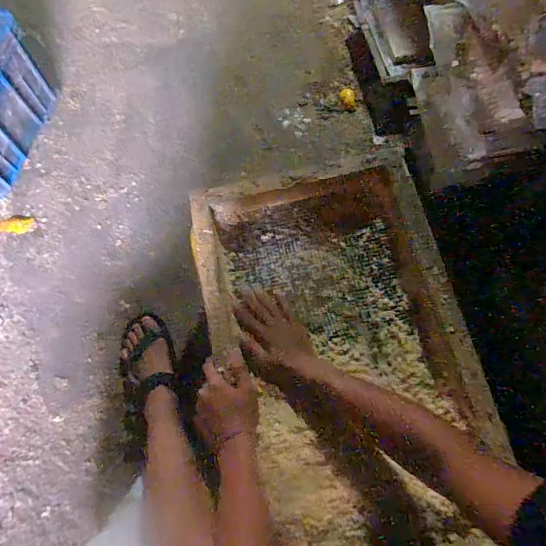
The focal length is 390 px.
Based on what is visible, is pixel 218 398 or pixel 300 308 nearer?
pixel 218 398

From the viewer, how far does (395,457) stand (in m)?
0.59

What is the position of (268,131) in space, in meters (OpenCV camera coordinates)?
(-0.014, -0.408, 1.076)

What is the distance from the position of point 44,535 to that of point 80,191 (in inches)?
29.75

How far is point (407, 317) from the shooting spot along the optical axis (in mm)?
656

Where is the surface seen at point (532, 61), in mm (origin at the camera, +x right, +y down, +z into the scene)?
(415, -340, 607)

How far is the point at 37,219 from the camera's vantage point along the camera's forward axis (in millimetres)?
947

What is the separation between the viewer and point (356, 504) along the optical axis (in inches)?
22.25

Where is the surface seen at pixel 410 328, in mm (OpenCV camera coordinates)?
(226, 89, 652)

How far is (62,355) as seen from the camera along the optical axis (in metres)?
0.86

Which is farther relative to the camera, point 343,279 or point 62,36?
point 62,36

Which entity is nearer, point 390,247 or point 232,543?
point 232,543

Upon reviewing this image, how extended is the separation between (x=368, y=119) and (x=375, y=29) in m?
0.26

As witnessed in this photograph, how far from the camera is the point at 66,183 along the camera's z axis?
99.3 cm

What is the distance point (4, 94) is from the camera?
2.873 feet

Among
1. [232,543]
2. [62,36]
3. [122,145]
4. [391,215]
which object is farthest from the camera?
[62,36]

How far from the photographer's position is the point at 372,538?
54.3cm

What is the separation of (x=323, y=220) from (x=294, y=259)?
0.301ft

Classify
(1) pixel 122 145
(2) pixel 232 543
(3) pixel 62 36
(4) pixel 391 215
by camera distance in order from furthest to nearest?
(3) pixel 62 36
(1) pixel 122 145
(4) pixel 391 215
(2) pixel 232 543

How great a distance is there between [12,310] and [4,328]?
0.04 metres

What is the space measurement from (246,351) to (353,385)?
7.27 inches

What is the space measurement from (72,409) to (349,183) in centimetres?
73.9

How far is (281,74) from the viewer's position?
3.626 ft
